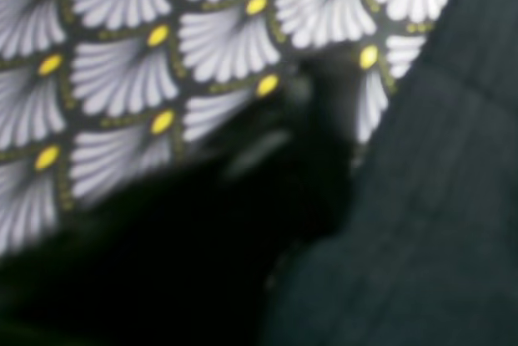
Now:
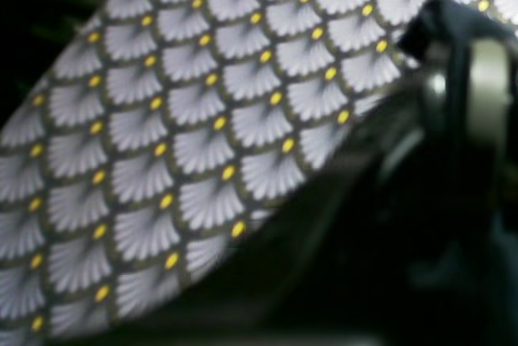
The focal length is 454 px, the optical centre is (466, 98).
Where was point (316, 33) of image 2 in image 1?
[49, 155]
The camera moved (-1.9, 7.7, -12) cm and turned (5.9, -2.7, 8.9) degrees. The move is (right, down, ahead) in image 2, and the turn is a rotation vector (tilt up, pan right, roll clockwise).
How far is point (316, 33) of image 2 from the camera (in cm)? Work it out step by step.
In image 1: (49, 155)
Lens distortion: too large to triangulate
Depth ≈ 23.7 cm
